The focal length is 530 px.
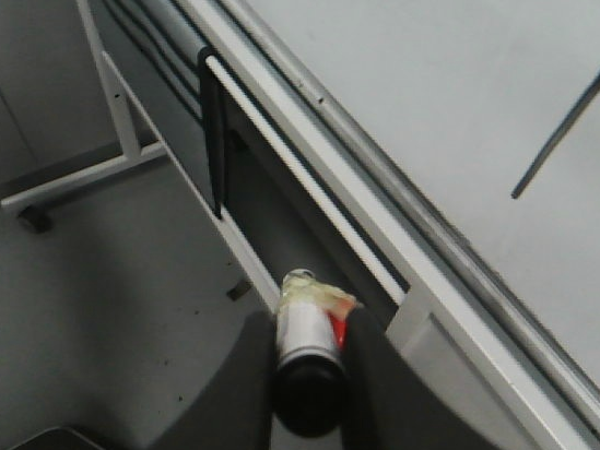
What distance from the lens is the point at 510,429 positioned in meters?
0.334

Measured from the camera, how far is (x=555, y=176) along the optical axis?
0.209 meters

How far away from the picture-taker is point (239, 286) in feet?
3.880

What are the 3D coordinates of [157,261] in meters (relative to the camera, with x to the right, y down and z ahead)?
(-0.315, 0.081, 1.200)

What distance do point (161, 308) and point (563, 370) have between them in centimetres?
98.6

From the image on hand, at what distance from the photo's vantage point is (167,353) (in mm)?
1087

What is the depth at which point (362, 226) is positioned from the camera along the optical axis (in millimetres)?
398

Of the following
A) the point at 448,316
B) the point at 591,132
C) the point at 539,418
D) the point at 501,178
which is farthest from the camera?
the point at 448,316

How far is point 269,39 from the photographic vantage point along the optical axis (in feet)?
1.201

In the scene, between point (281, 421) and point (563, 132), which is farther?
point (563, 132)

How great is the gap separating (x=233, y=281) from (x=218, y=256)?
0.073m

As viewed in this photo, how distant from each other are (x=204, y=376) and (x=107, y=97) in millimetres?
578

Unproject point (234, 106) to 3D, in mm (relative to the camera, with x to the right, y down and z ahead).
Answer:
(-67, -122, 549)

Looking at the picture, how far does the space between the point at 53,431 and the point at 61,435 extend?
1.5cm

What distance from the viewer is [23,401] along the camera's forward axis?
1007mm

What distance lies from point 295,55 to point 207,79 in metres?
0.205

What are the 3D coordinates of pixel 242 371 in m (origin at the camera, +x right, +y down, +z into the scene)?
(-0.009, 0.023, 0.087)

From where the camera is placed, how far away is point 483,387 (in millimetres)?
339

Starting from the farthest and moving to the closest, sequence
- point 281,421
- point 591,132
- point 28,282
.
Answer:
1. point 28,282
2. point 591,132
3. point 281,421

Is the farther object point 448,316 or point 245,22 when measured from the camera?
point 245,22

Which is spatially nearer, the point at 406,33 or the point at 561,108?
the point at 561,108

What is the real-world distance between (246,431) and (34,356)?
112.9 centimetres

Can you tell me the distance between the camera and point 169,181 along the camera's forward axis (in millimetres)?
1316
